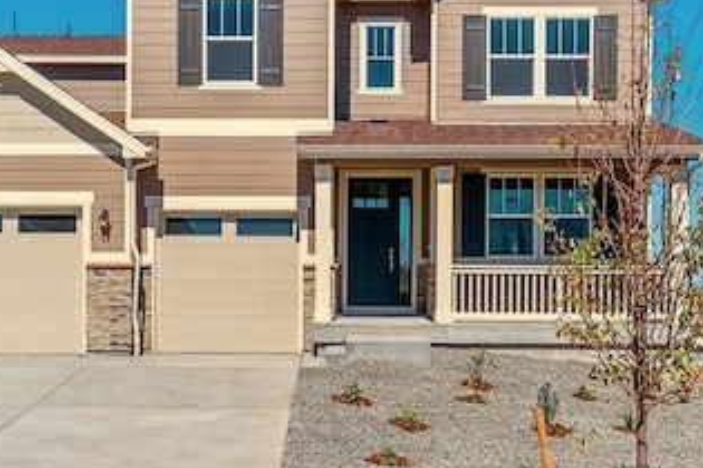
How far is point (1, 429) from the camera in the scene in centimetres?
851

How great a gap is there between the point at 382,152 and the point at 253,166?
2.27 metres

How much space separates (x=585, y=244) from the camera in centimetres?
490

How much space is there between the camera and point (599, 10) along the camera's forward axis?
553 inches

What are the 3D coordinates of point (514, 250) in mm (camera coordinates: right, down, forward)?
(2669, 256, 14132)

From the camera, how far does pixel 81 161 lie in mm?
12685

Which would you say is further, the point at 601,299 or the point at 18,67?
the point at 18,67

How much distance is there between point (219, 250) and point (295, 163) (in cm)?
187

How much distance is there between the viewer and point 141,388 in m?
10.5

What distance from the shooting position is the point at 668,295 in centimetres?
497

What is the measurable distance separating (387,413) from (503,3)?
771cm

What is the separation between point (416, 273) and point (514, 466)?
694cm

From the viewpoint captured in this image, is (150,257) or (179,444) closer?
(179,444)

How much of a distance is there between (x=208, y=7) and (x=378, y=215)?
14.9ft

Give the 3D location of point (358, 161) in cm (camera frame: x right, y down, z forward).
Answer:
(9, -115, 1315)

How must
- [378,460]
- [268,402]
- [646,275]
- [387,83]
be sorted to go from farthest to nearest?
[387,83] > [268,402] > [378,460] > [646,275]

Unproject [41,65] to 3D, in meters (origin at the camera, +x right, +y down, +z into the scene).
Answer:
(-5.63, -3.06, 14.65)

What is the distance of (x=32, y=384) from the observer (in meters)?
10.7

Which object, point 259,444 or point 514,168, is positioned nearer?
point 259,444

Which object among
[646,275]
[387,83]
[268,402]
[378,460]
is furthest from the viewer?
[387,83]

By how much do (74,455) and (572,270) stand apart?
196 inches

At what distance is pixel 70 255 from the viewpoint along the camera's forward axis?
42.0 feet

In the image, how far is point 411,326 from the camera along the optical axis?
515 inches
